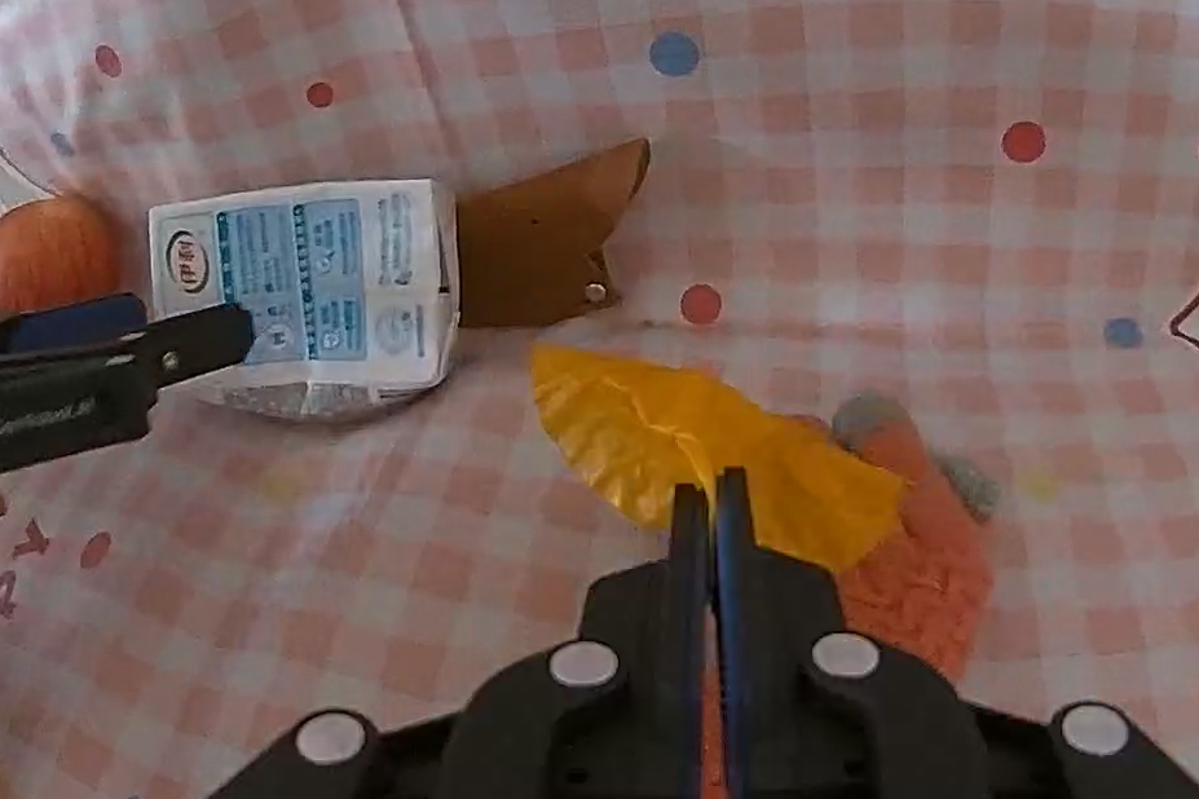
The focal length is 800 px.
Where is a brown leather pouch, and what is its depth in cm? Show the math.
Position in the image: (558, 245)
Edges: (536, 174), (581, 314)
Apparent size = sqrt((581 - 536)^2 + (314 - 174)^2) = 147 px
Physical size: about 5.3 cm
Distance from the camera = focal length * physical size / apparent size = 800 * 5.3 / 147 = 28.8 cm
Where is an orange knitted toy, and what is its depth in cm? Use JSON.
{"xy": [907, 581], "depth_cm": 17.7}
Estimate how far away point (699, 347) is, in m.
0.28
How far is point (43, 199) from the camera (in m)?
0.30
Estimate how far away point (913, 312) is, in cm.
28.1
